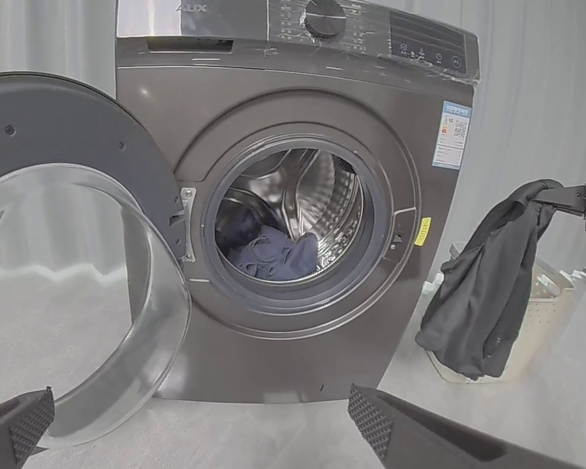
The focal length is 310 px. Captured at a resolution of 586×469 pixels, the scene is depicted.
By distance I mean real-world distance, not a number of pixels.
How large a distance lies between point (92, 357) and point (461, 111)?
700 millimetres

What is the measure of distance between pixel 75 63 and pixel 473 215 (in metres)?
1.694

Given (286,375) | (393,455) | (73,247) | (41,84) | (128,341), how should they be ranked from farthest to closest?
(286,375) > (128,341) > (73,247) > (41,84) > (393,455)

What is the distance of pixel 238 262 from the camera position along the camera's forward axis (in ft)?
2.394

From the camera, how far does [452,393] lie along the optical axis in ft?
2.883

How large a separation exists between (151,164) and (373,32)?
381mm

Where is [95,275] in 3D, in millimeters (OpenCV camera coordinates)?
(-226, 50, 314)

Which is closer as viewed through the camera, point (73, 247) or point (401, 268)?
point (73, 247)

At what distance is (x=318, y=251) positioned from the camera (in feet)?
2.475

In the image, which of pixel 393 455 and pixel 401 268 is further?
pixel 401 268

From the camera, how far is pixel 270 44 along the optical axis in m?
0.407

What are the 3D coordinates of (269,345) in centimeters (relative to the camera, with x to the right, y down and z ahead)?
(-4.2, 22.9, 63.6)

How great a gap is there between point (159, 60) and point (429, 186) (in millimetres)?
493

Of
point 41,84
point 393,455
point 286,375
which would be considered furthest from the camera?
point 286,375

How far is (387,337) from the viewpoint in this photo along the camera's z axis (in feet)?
2.317

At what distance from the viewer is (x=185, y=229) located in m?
0.500

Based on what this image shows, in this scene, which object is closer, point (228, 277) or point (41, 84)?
point (41, 84)

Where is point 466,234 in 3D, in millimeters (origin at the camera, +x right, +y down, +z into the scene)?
(806, 0, 1439)

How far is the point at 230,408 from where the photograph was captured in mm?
699

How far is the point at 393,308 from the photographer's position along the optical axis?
0.672 metres

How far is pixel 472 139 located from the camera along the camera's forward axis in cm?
121.8

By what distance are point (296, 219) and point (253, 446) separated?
563 mm

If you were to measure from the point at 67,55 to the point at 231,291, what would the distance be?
0.907 metres
